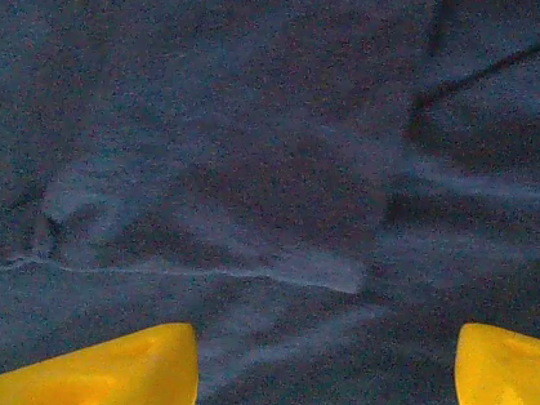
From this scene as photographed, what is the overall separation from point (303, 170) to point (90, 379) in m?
0.079

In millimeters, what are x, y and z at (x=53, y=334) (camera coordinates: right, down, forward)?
(-84, 51, 213)

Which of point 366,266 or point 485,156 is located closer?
point 485,156

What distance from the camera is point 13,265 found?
203 mm

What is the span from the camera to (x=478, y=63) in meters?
0.109

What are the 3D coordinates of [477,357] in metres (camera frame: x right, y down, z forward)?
(0.034, 0.025, 0.081)

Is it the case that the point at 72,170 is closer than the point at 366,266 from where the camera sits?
No

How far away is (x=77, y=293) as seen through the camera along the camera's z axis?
0.647 ft

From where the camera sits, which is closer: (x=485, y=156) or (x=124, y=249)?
(x=485, y=156)

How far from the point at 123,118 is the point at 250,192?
0.149ft

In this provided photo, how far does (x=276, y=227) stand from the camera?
0.492 feet

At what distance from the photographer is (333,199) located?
0.138 m

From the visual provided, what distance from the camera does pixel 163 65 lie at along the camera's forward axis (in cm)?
14.2

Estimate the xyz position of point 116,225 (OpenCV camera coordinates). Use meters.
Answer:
(-0.050, 0.007, 0.174)

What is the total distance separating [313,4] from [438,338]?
98 millimetres

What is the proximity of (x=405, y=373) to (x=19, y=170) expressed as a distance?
144mm

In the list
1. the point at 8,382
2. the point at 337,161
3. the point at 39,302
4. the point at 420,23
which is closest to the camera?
the point at 8,382

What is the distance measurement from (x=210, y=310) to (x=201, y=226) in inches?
1.23

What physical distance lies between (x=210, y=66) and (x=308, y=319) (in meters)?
0.082

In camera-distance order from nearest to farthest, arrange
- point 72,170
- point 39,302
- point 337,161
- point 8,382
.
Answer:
point 8,382, point 337,161, point 72,170, point 39,302

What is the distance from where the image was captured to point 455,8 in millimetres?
106

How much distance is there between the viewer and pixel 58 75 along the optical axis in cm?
15.9

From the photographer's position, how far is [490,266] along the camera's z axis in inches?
5.05
